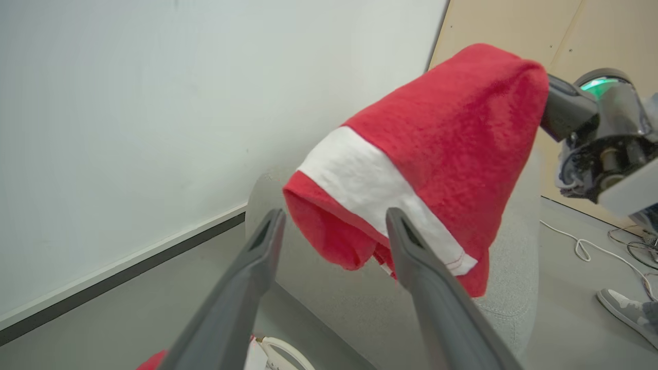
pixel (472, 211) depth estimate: 144 millimetres.
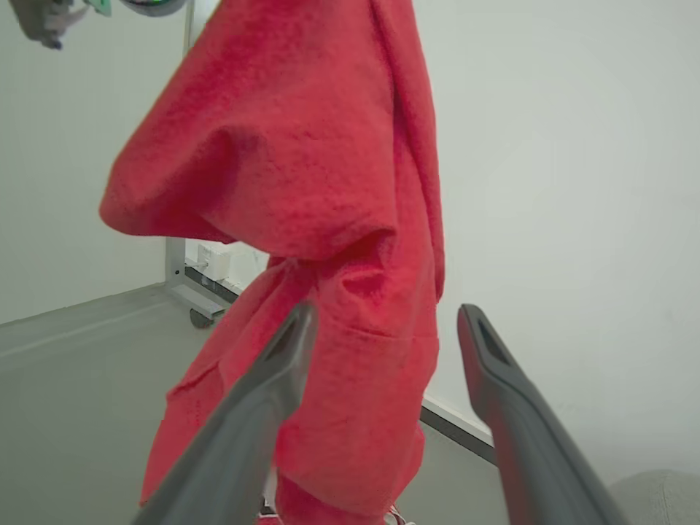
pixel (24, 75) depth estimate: 638 millimetres.
